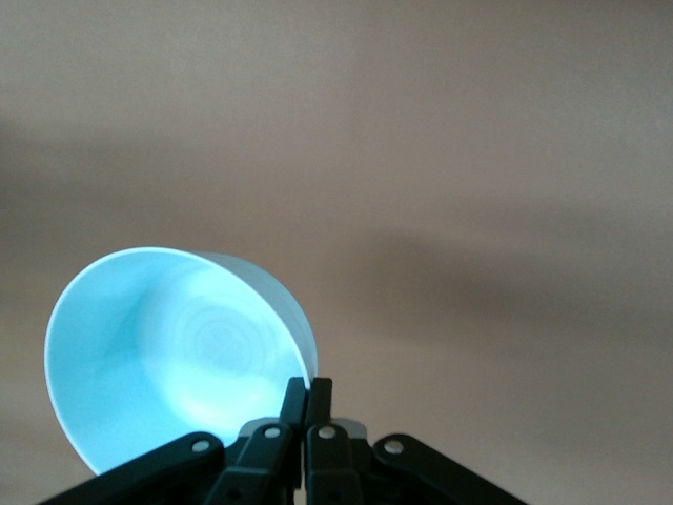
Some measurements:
the blue bowl at 169,359 depth estimate: 20.2 cm.
d(the blue bowl at 169,359, point 266,337): 5.1 cm.
estimated 3D distance, point 317,417 to point 200,276: 9.7 cm.
point 13,315 depth from viewpoint: 57.2 cm.
depth reading for point 555,23: 37.2 cm.
depth to point 200,276: 19.4 cm.
depth offset point 267,342 relative to point 317,417: 6.9 cm.
point 267,342 ↔ point 555,23 distance: 38.8 cm.
